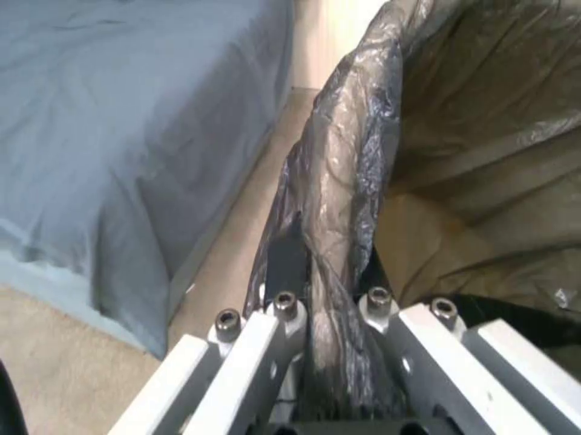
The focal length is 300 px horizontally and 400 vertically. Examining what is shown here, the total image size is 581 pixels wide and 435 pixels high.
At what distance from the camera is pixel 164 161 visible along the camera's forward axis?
44.3cm

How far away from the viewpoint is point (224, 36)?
1.913ft

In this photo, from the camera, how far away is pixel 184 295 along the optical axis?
2.064 feet

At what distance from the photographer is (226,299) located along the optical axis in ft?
2.04

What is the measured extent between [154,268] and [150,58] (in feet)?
1.00

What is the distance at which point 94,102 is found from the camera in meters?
0.46

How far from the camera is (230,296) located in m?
0.63

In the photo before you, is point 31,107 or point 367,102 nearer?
point 367,102

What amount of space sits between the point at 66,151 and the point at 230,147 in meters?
0.28

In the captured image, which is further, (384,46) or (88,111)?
(88,111)

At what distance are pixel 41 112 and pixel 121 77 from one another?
0.12m

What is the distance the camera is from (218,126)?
557 millimetres

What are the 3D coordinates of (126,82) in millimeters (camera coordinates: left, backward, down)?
(270, -495, -176)

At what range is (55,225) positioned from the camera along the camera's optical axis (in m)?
0.35

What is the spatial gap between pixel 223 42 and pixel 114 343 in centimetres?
49.8

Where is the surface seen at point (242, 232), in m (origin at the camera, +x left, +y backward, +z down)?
(0.112, -0.719, 0.018)

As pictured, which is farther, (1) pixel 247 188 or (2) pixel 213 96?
(1) pixel 247 188

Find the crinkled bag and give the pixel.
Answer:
[339,181]
